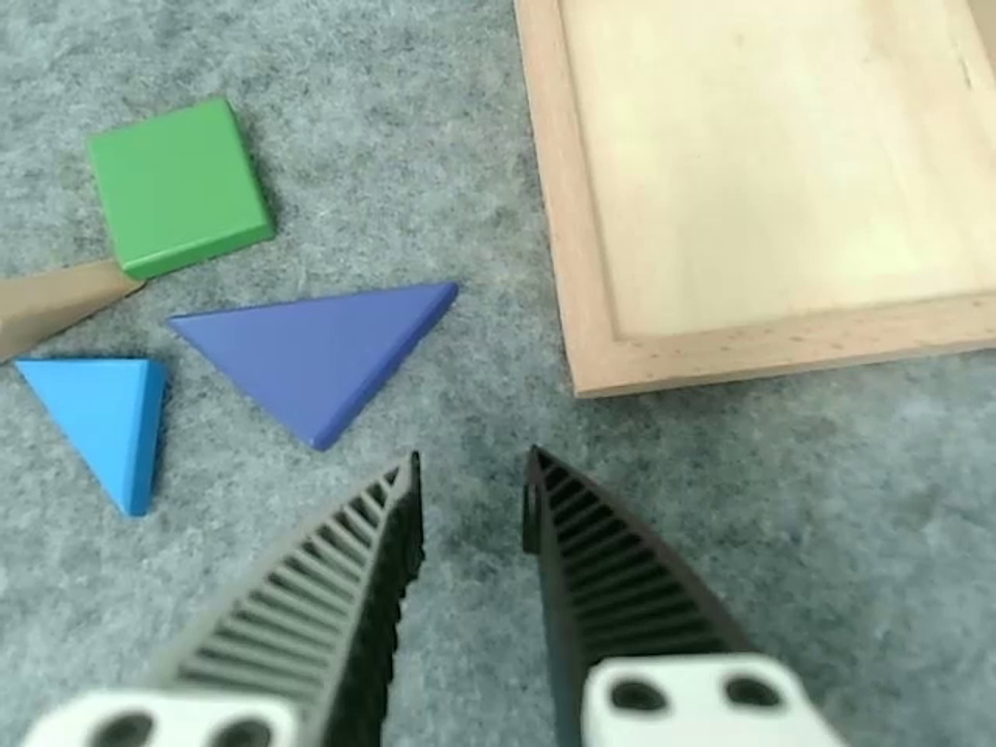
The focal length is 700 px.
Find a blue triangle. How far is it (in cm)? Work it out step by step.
Pixel: (313, 358)
Opposite edges: (312, 298), (331, 442)
Size in the image = √((331 − 312)² + (442 − 298)²) = 145 px
Physical size ≈ 3.2 cm
Distance from the camera = focal length × physical size / size in the image = 700 × 3.2 / 145 = 15.4 cm
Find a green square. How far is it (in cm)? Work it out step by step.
Pixel: (178, 187)
Opposite edges: (106, 212), (251, 165)
Size in the image = √((251 − 106)² + (212 − 165)²) = 152 px
Physical size ≈ 3.6 cm
Distance from the camera = focal length × physical size / size in the image = 700 × 3.6 / 152 = 16.6 cm
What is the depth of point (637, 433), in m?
0.154
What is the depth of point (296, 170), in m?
0.177
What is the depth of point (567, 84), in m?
0.170
